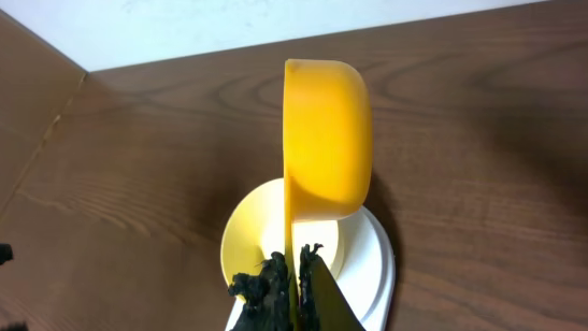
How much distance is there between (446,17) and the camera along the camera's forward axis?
436 mm

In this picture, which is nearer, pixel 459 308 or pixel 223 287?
pixel 459 308

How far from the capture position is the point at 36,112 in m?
0.792

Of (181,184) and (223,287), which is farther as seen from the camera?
(181,184)

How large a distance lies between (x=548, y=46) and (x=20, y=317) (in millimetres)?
821

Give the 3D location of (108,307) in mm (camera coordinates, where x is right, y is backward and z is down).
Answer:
(-258, -476, 198)

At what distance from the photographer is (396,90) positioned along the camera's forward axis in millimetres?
421

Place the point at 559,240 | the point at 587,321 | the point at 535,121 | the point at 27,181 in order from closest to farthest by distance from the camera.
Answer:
the point at 587,321
the point at 559,240
the point at 535,121
the point at 27,181

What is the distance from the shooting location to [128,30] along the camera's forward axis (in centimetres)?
66.5

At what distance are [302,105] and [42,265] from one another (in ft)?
2.241

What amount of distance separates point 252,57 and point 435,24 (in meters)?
0.289

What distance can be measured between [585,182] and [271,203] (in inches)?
10.69

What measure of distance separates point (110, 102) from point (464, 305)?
0.754 metres

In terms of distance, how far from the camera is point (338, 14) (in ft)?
1.591

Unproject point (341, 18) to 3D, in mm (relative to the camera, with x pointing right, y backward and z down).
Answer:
(67, -491, -207)

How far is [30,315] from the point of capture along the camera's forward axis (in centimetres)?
54.5

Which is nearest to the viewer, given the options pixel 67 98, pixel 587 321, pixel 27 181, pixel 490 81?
pixel 587 321

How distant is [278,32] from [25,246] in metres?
0.615

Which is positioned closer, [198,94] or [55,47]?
[198,94]

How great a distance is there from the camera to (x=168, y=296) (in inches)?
17.25

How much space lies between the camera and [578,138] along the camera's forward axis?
311mm

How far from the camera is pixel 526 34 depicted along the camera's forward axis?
0.378m

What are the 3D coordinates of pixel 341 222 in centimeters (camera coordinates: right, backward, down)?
(4.4, -33.2, 5.4)
